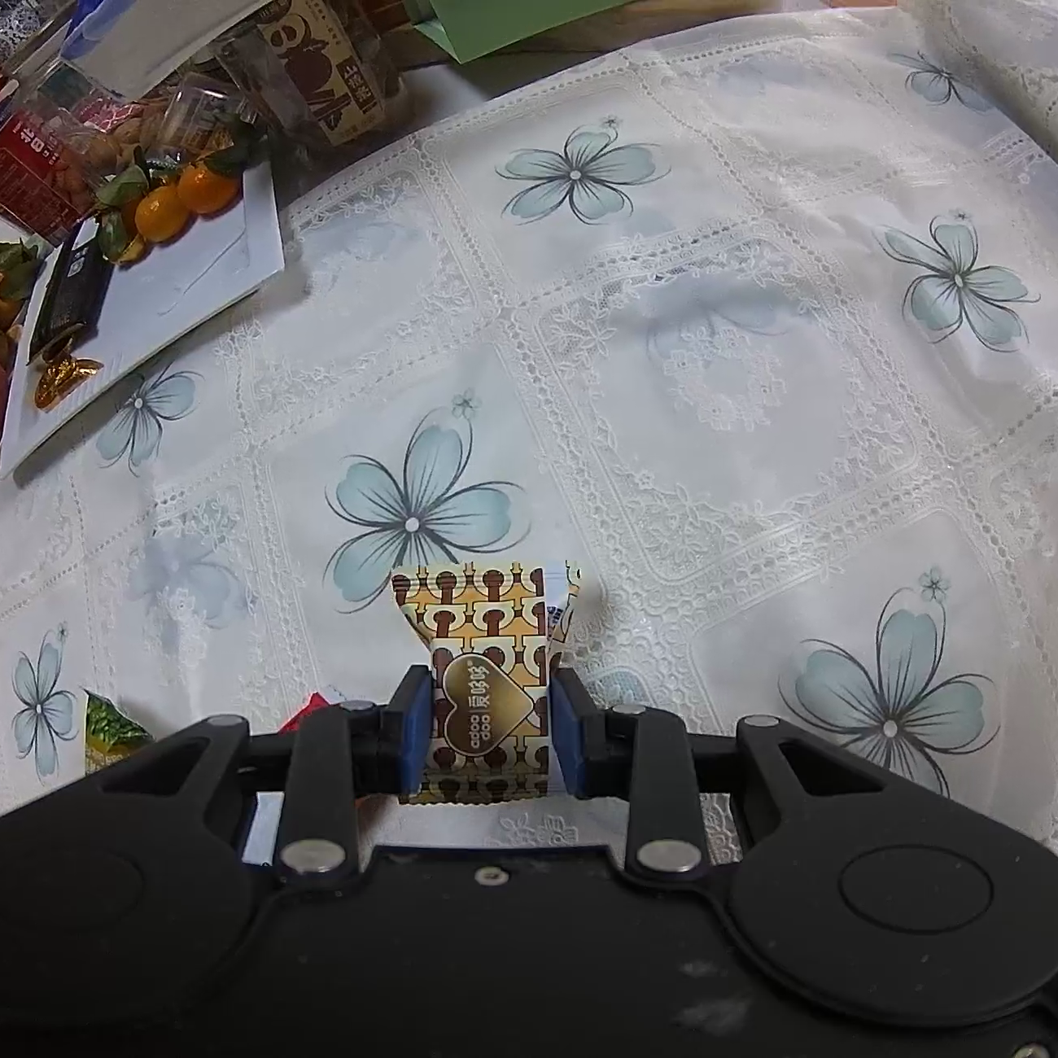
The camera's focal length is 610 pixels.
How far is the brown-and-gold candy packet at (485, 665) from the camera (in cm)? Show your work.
True size: about 6.0 cm
Edges: (485, 563), (485, 802)
Size in pixels = 802 - 563 = 239 px
Distance from the camera = focal length * true size / size in pixels = 610 * 6.0 / 239 = 15.3 cm
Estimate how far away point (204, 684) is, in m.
0.232
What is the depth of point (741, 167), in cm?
22.7
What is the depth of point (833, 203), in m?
0.210
